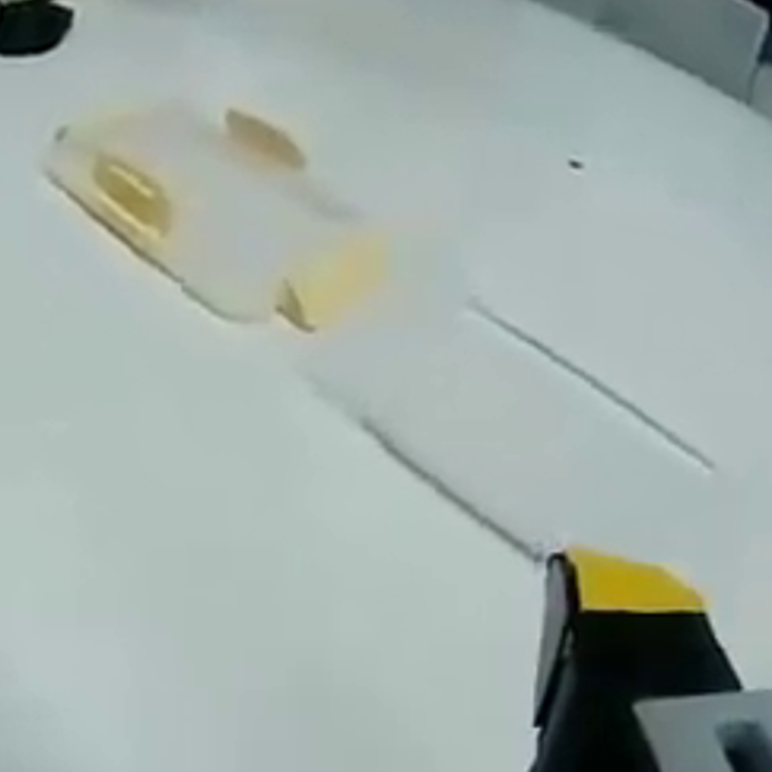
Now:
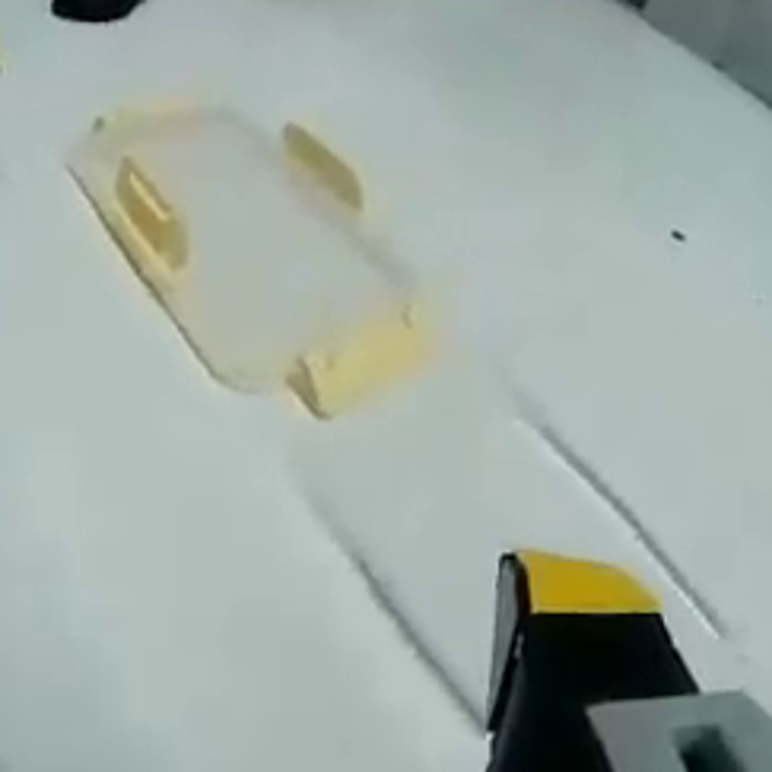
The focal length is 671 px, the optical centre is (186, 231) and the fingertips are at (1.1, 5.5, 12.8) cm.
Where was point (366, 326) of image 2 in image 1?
[330, 259]
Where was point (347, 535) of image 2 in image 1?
[352, 408]
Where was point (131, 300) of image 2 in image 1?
[125, 267]
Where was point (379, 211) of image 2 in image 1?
[320, 169]
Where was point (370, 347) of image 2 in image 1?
[336, 274]
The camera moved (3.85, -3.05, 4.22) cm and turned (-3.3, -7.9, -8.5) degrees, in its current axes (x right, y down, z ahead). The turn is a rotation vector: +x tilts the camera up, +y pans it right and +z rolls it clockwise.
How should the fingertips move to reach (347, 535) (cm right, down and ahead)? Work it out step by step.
Match in image 1: (352, 408)
Lens distortion: too large to triangulate
Estimated depth ≈ 20.0 cm
Right of the camera ≈ 5.3 cm
Down from the camera ≈ 10.0 cm
Offset = (right, down, depth) - fingertips = (5.3, 10.0, 20.0) - (1.1, 5.5, 12.8) = (4.2, 4.5, 7.2) cm
Is that point where the fingertips would close? no
